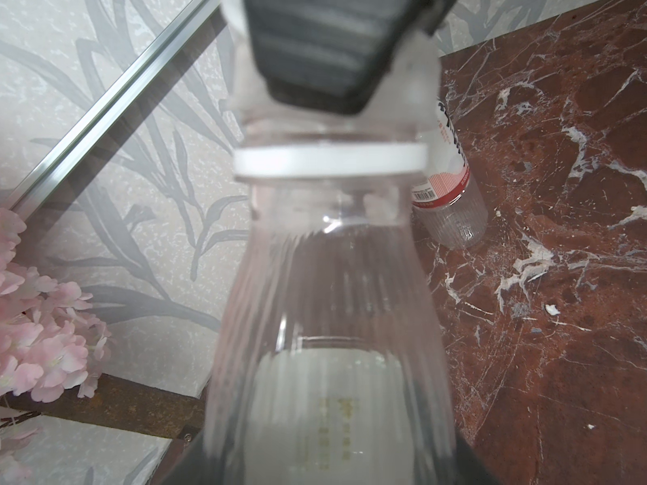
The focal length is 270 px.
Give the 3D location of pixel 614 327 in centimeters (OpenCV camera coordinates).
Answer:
(25.6, 7.0, 23.3)

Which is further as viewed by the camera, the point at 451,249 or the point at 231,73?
the point at 231,73

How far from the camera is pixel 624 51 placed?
35.9 cm

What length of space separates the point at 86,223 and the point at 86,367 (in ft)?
0.83

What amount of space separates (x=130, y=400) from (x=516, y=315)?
473 millimetres

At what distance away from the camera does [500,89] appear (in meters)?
0.47

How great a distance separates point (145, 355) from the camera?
1.721ft

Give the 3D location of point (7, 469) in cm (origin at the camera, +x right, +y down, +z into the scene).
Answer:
(-30.0, 20.2, 26.7)

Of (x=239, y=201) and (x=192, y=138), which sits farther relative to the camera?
(x=239, y=201)

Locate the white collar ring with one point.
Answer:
[329, 161]

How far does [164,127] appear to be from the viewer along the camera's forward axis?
0.49 m

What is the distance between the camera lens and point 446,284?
0.35 meters

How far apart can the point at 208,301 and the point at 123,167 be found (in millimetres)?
278

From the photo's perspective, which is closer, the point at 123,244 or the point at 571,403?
the point at 571,403

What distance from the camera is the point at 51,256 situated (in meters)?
0.43

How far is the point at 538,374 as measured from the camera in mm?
250

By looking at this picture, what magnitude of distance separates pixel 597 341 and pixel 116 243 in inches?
25.42

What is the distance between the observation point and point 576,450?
213mm
